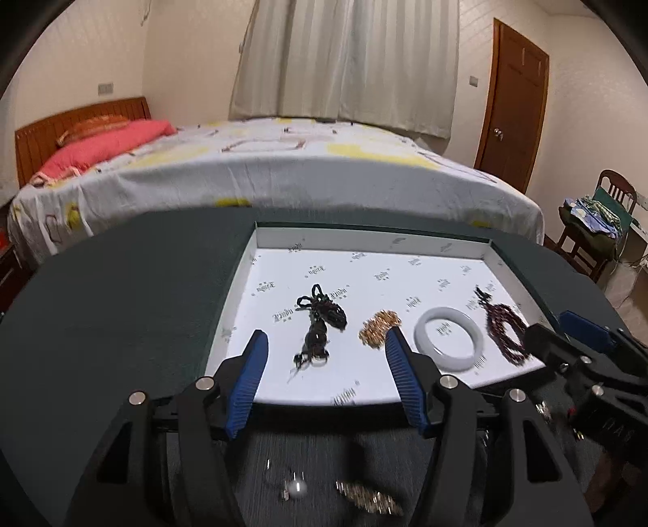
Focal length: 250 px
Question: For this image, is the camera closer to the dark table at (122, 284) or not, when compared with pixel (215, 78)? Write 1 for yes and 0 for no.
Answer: 1

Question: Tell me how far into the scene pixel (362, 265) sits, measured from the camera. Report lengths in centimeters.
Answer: Depth: 28.4 centimeters.

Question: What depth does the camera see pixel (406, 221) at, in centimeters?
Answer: Around 44.8 centimeters.

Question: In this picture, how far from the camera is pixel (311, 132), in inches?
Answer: Its depth is about 33.5 inches.

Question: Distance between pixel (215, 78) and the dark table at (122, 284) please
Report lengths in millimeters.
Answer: 1910 millimeters

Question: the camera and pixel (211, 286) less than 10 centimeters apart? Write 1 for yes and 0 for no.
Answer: 0

